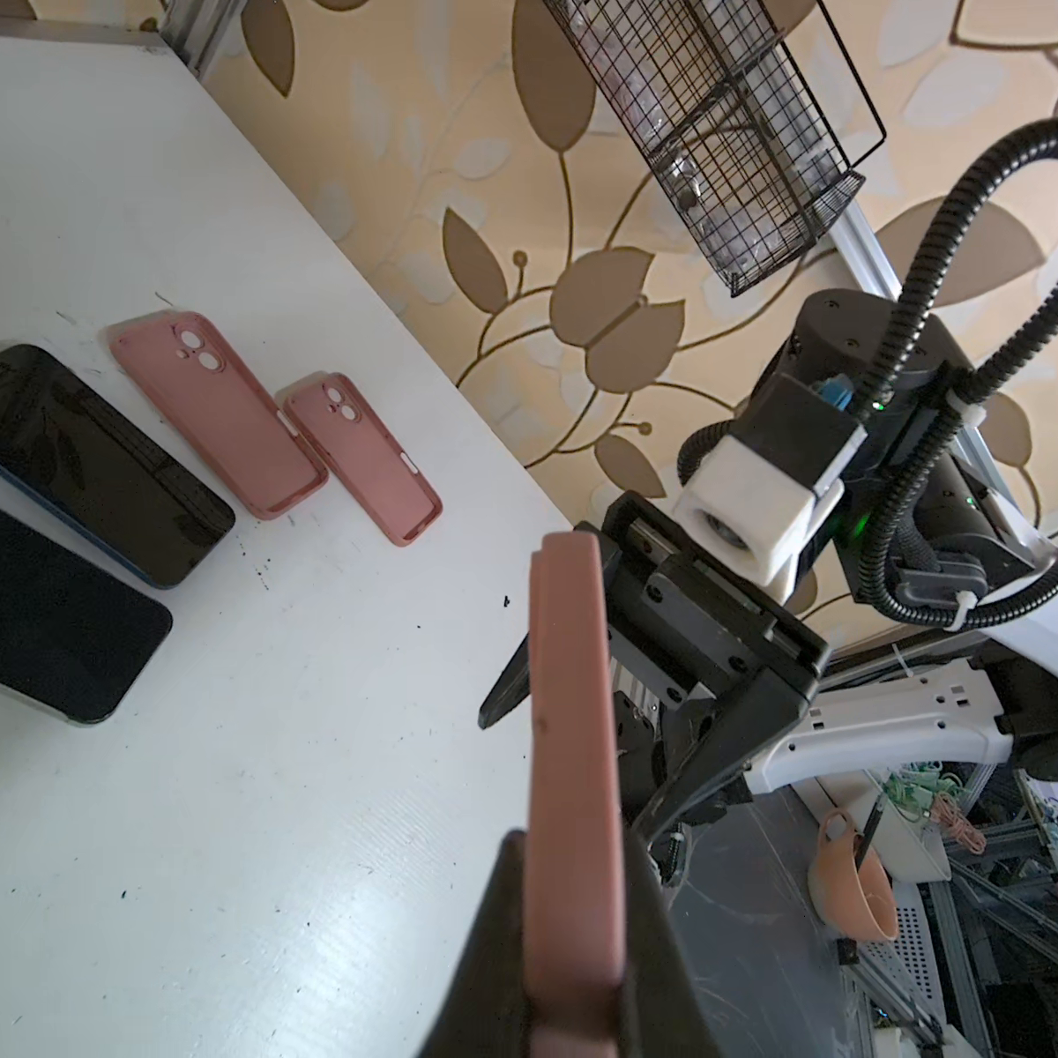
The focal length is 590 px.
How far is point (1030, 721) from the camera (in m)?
0.416
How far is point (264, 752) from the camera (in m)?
0.359
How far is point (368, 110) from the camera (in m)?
0.613
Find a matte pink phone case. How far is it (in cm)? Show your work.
Pixel: (572, 846)
Edge pixels: (530, 794), (618, 794)
Apparent size = 618 - 530 = 88 px
Actual size ~ 1.1 cm
Distance from the camera = focal length * actual size / apparent size = 590 * 1.1 / 88 = 7.4 cm
